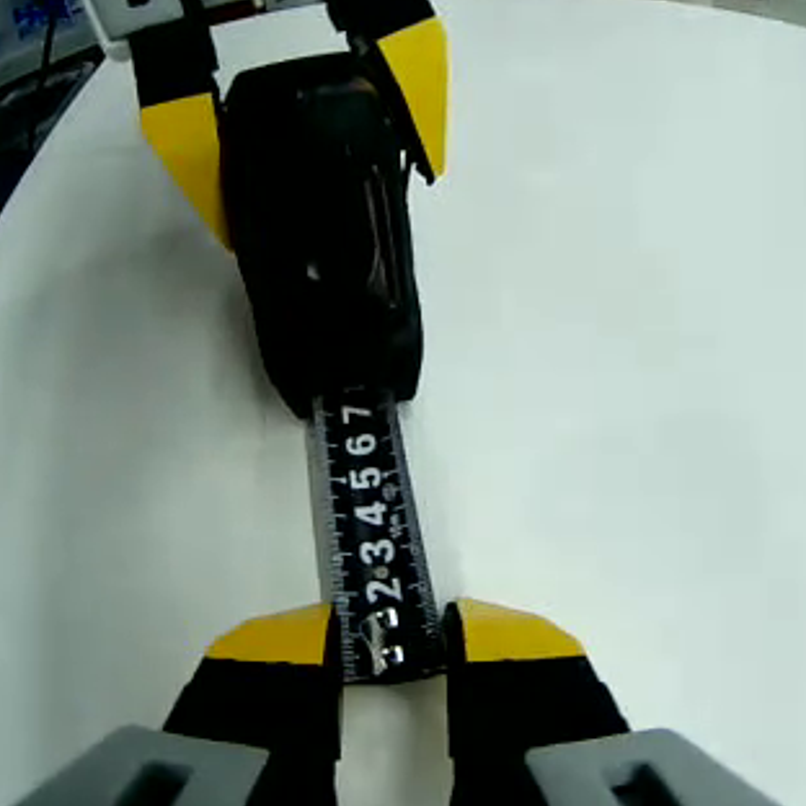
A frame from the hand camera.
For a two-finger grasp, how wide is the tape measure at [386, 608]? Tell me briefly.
Measured across, the tape measure at [386, 608] comes to 2.2 cm.
